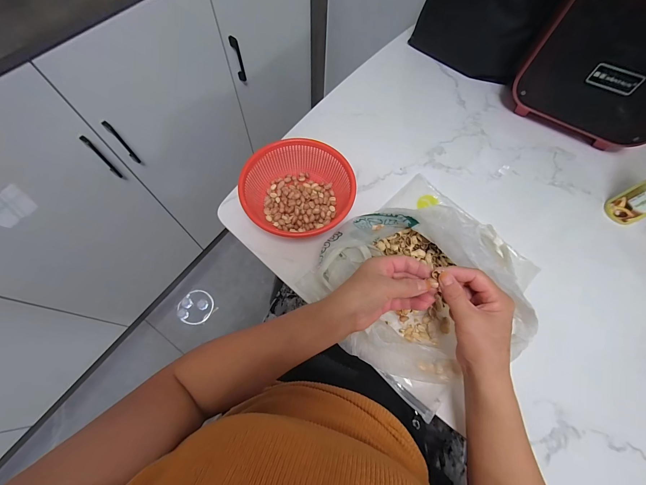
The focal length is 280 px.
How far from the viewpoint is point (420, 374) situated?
36.4 cm

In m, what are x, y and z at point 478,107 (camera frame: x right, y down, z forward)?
(0.332, -0.288, 0.596)

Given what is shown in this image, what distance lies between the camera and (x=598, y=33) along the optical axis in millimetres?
439

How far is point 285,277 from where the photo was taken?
430 mm

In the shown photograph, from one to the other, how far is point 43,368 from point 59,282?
28.4cm

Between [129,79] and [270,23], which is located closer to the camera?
[129,79]

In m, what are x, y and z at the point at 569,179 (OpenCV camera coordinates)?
(0.464, -0.118, 0.527)

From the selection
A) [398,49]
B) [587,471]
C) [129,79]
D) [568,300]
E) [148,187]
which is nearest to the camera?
[587,471]

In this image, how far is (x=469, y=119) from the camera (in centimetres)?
58.2

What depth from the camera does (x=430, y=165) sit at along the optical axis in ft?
1.732

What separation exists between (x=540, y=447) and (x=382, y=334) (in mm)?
239

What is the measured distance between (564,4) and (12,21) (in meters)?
0.947

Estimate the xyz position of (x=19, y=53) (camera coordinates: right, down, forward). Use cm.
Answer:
(-47.5, -29.5, 43.6)

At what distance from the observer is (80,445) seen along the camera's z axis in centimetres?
20.8

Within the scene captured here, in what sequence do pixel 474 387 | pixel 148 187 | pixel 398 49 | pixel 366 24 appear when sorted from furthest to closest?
pixel 366 24, pixel 148 187, pixel 398 49, pixel 474 387

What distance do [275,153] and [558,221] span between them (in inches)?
20.87

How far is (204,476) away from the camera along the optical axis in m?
0.192

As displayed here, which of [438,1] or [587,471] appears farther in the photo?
[438,1]

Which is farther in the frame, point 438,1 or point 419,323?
point 438,1

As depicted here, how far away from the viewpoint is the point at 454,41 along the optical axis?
0.611 m

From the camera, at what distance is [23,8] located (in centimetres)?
51.7

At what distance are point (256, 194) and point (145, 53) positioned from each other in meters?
0.423

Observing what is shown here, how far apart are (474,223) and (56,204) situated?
104.6 cm
